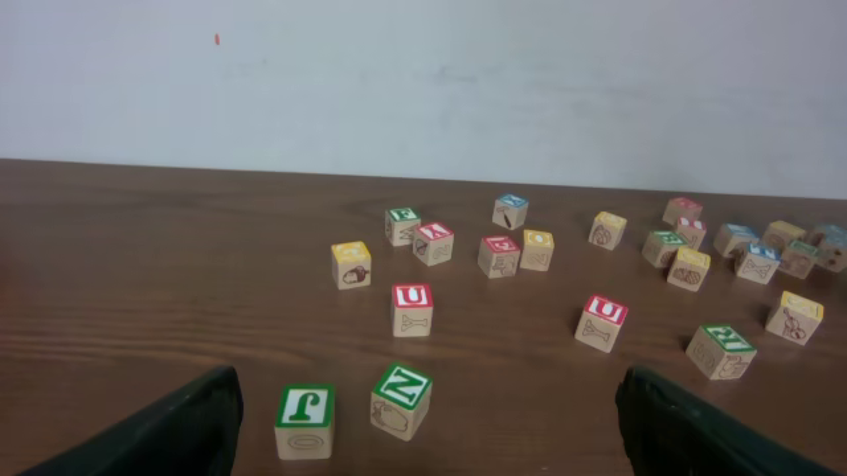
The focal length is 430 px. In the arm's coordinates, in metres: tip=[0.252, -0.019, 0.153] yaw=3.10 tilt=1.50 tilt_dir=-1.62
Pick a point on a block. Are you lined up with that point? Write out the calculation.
Block: pixel (401, 394)
Going straight down, the gripper lands: below the picture
Offset right in the picture ≈ -0.002 m
Offset up in the picture ≈ 0.111 m
Picture right, in the arm's axes = (cos(yaw), sin(yaw)) = (cos(3.10), sin(3.10)) = (-0.999, 0.042)
Picture up, in the arm's axes = (-sin(yaw), cos(yaw)) = (-0.042, -0.999)
Move = offset right × picture right + offset up × picture up = -0.002 × (-0.999, 0.042) + 0.111 × (-0.042, -0.999) = (-0.003, -0.111) m
New position = tip + move = (0.252, -0.019) + (-0.003, -0.111) = (0.249, -0.130) m
Distance to move = √((-0.003)² + (-0.111)²) = 0.111 m
Lined up (within 0.02 m)? 0.111 ≥ 0.02, so no
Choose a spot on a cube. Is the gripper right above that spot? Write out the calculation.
Cube: pixel (721, 355)
Going straight down, the gripper lands: below the picture
Offset right in the picture ≈ 0.235 m
Offset up in the picture ≈ 0.167 m
Picture right, in the arm's axes = (cos(yaw), sin(yaw)) = (cos(3.10), sin(3.10)) = (-0.999, 0.042)
Picture up, in the arm's axes = (-sin(yaw), cos(yaw)) = (-0.042, -0.999)
Move = offset right × picture right + offset up × picture up = 0.235 × (-0.999, 0.042) + 0.167 × (-0.042, -0.999) = (-0.242, -0.157) m
New position = tip + move = (0.252, -0.019) + (-0.242, -0.157) = (0.010, -0.176) m
Distance to move = √((-0.242)² + (-0.157)²) = 0.288 m
Lined up (within 0.02 m)? 0.288 ≥ 0.02, so no
